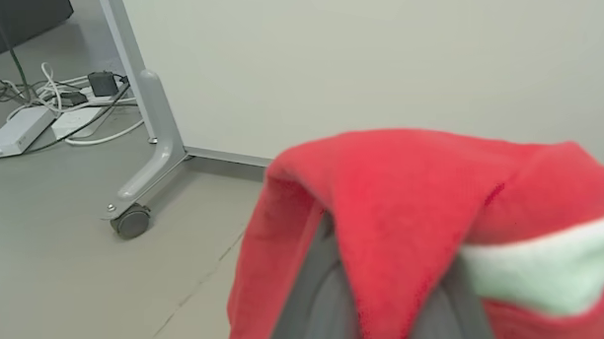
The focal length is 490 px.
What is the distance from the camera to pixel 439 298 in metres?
0.071

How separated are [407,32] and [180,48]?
406 millimetres

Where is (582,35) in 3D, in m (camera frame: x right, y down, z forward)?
(0.344, -0.165, 0.540)

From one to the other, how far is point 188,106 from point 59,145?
48.7 centimetres

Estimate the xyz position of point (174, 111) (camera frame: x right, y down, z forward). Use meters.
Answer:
(-0.238, -0.111, 0.960)

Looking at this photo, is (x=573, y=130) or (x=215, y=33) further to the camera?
(x=215, y=33)

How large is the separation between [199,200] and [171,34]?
0.317 meters

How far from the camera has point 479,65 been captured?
0.625 m

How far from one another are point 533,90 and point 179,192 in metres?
0.698

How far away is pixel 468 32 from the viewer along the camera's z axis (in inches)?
23.80

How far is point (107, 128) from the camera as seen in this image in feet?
4.185

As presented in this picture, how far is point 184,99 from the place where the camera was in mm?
927

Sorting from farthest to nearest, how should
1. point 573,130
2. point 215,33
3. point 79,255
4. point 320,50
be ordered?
point 79,255 → point 215,33 → point 320,50 → point 573,130

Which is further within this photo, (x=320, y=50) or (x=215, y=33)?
(x=215, y=33)

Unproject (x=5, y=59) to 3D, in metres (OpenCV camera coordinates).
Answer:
(-0.998, -0.378, 1.783)

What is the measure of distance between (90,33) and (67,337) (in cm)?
148.6

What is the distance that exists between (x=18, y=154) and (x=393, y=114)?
944mm

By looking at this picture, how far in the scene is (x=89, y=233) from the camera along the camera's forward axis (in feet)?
3.162

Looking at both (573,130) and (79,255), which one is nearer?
(573,130)

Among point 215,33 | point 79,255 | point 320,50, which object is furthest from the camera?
point 79,255

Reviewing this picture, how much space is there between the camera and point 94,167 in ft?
3.751

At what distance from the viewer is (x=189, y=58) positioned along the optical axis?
2.813ft

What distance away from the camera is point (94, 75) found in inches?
54.38
